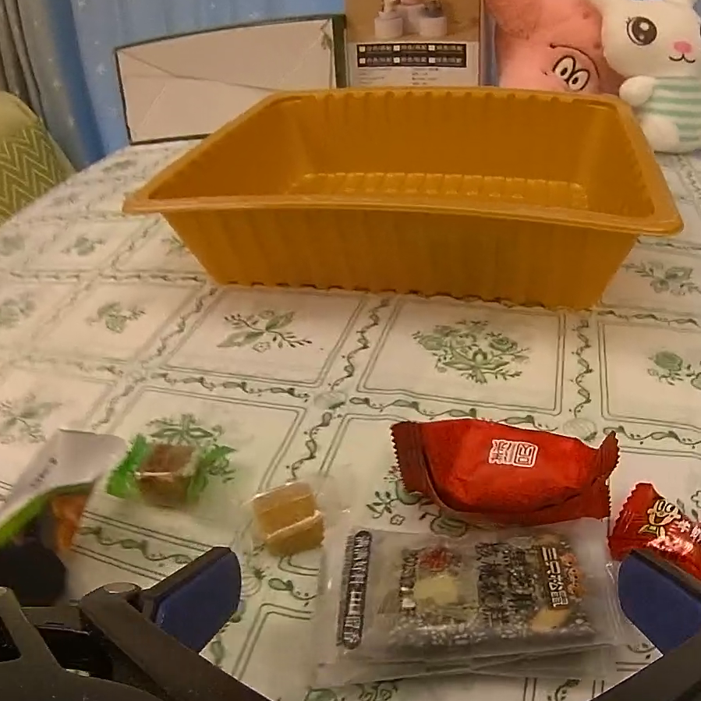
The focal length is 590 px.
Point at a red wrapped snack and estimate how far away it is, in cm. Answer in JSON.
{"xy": [506, 470], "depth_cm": 16.1}
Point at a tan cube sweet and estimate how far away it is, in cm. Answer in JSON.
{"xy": [286, 518], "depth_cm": 18.0}
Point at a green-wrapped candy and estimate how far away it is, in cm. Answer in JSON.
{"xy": [169, 470], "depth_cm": 19.1}
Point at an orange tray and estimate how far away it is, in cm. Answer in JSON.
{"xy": [407, 265], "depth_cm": 27.8}
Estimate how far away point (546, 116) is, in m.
0.371
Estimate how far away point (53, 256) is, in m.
0.367
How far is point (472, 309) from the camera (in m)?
0.286
